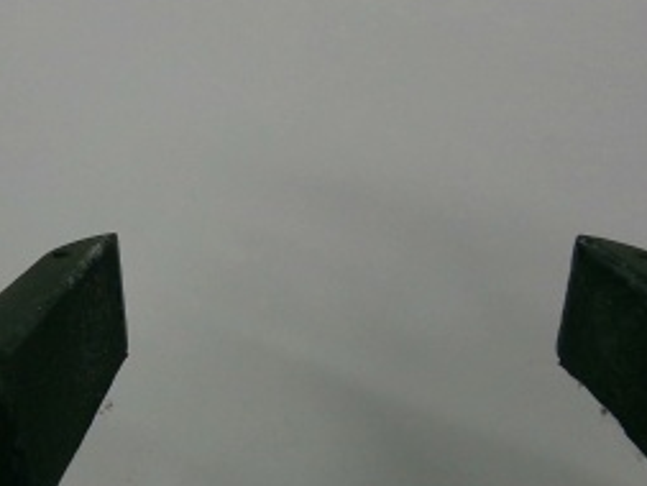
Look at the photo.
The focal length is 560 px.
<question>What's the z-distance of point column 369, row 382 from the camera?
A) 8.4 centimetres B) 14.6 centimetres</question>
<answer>B)</answer>
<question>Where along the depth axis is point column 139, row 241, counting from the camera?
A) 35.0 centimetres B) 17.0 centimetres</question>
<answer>B)</answer>
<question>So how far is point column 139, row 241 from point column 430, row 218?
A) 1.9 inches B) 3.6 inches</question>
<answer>B)</answer>
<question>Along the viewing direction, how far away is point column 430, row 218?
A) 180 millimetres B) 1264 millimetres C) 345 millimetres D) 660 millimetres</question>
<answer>A)</answer>
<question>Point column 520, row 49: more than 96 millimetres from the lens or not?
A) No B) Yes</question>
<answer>B)</answer>
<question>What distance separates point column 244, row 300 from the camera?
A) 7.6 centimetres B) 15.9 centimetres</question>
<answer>B)</answer>
